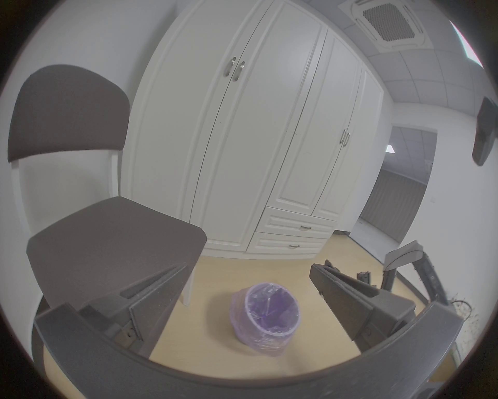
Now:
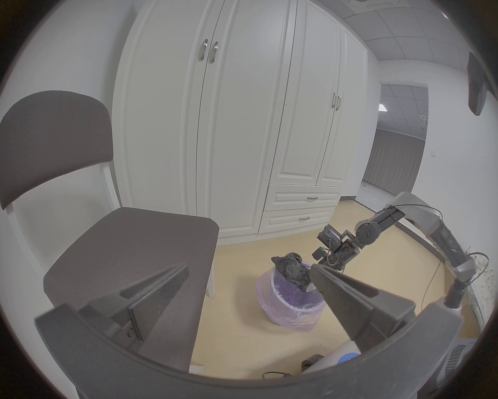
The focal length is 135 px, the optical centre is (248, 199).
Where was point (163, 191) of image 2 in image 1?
[163, 190]
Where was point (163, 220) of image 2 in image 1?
[156, 219]
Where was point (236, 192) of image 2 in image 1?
[232, 207]
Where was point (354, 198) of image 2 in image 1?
[348, 233]
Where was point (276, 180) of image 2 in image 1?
[273, 203]
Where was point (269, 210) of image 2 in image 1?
[260, 231]
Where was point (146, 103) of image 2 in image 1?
[166, 104]
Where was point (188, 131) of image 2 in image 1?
[200, 140]
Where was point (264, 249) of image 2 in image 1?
[248, 269]
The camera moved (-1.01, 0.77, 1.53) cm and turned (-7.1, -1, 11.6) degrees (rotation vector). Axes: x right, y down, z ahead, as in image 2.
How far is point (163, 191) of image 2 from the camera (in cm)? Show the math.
Match in image 1: (163, 190)
Lens distortion: too large to triangulate
Depth by eye: about 58.2 cm
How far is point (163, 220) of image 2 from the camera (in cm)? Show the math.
Match in image 1: (156, 219)
Lens distortion: too large to triangulate
Depth by eye: about 33.5 cm
